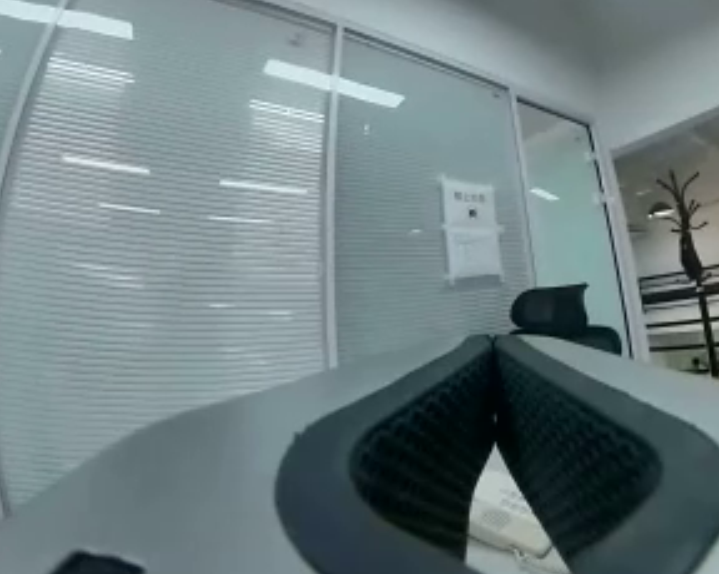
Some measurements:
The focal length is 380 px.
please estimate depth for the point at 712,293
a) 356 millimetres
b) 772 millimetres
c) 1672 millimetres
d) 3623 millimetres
c

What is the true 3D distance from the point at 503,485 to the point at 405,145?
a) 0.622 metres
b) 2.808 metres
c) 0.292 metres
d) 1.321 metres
d

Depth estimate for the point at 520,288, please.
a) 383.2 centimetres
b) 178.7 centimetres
b

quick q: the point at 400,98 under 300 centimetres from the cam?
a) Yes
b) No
a

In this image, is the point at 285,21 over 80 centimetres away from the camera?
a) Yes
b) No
a

